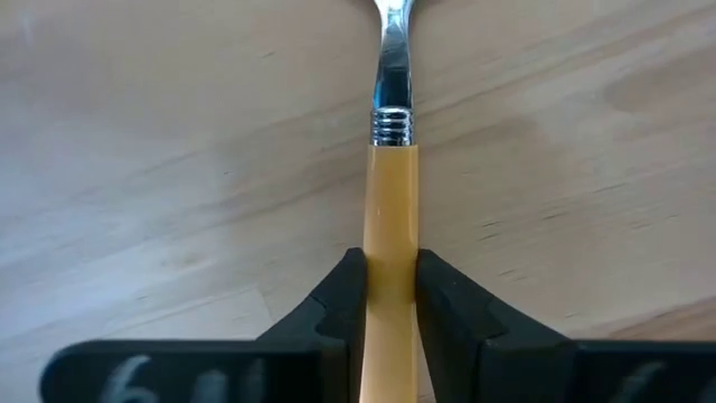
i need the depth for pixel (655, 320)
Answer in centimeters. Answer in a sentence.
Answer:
In this image, the depth of pixel (655, 320) is roughly 10.5 centimeters.
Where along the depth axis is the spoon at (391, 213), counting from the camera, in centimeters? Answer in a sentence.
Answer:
The spoon at (391, 213) appears at a camera distance of 9.5 centimeters.
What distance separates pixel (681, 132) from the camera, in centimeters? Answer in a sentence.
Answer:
The z-distance from the camera to pixel (681, 132) is 9.1 centimeters.
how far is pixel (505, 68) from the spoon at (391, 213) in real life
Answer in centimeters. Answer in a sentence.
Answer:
Between the spoon at (391, 213) and pixel (505, 68), the distance is 4.6 centimeters.
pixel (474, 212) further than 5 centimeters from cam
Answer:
yes
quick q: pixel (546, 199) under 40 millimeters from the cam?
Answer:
no
